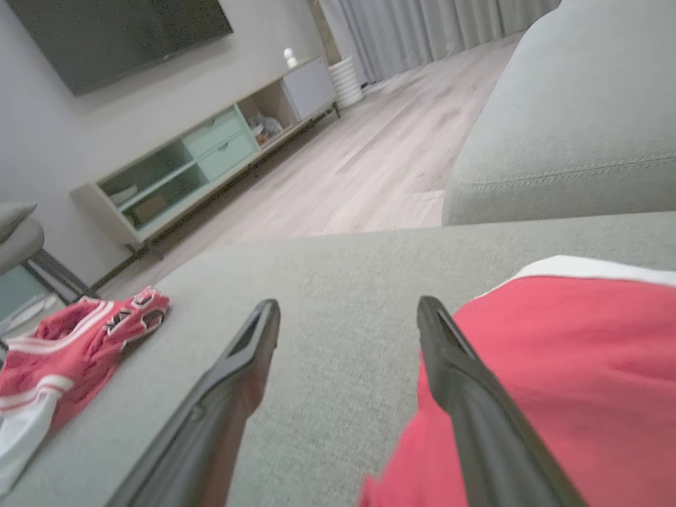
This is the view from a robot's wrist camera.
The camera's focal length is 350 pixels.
From this vantage point, how far off is the spot at pixel [101, 163]? Answer in m. Round it. Tell me briefly.
=> It's about 2.0 m away.
Please determine how far apart the spot at pixel [101, 163] and the spot at pixel [129, 218] are. Answer in m. Round it. Tell me briefly.
=> Around 0.3 m, point to point.
How far back is the spot at pixel [85, 55] relative to the spot at pixel [148, 428], as seen by the camera? Answer in m. Round it. Tell me briefly.
=> by 1.6 m
How far from the camera would you say the spot at pixel [116, 50] is? Answer in m. Round it. Tell me briefly.
=> Around 2.0 m.
Give the depth of the spot at pixel [177, 185] relative to the camera. Answer in m. Round it. Tell me briefly.
=> Depth: 2.3 m.
